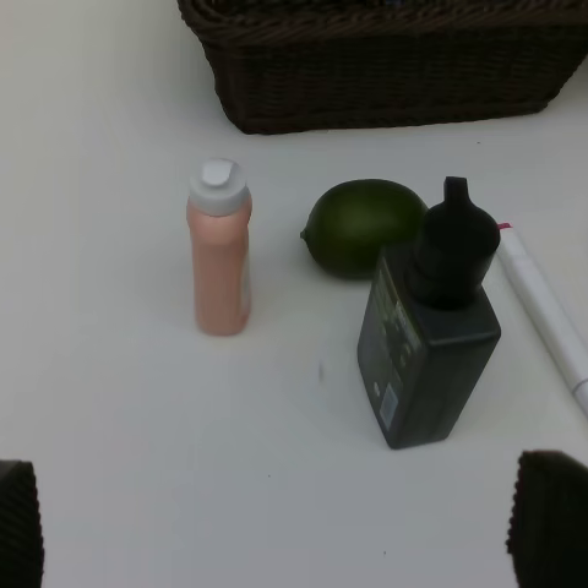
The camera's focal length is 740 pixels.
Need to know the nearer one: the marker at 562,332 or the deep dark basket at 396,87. The marker.
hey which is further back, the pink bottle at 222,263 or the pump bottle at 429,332 The pink bottle.
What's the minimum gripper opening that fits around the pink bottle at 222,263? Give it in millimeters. 28 mm.
